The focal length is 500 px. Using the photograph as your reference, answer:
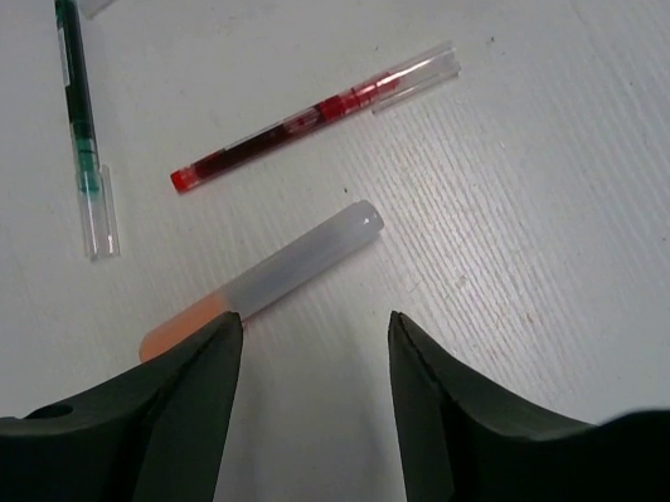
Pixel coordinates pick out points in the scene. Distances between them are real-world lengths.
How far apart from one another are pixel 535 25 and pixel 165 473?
0.238 metres

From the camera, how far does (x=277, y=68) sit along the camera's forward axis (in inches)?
9.33

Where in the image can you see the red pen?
[310,122]

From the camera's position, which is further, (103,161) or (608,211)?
(103,161)

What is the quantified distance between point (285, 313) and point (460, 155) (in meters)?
0.106

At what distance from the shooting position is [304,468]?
210 millimetres

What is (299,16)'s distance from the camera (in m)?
0.240

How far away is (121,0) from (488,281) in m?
0.224

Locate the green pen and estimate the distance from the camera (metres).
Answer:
[82, 112], 0.236 metres

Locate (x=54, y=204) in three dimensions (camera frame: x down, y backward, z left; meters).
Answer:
(-0.022, -0.237, 0.135)

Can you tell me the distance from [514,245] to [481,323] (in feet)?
0.123

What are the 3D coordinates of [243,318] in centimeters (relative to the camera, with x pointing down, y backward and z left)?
(3.1, -22.0, 4.1)

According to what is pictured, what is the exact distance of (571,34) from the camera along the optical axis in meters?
0.228

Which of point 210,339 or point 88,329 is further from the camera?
point 88,329

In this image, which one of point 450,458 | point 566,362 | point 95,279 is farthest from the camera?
point 95,279

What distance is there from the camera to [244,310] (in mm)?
219

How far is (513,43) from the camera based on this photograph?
0.230 metres

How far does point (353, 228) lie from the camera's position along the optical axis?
22.0 centimetres

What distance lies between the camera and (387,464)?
208mm
